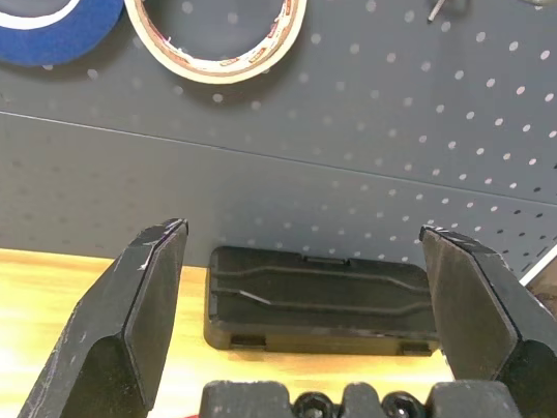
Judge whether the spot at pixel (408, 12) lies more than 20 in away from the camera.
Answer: no
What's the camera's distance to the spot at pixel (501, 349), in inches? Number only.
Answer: 3.1
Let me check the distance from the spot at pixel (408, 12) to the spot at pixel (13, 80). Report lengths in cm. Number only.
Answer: 22.9
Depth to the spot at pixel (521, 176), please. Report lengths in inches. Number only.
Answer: 12.7
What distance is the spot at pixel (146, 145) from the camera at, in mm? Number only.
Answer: 271
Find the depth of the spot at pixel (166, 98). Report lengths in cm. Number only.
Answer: 25.1
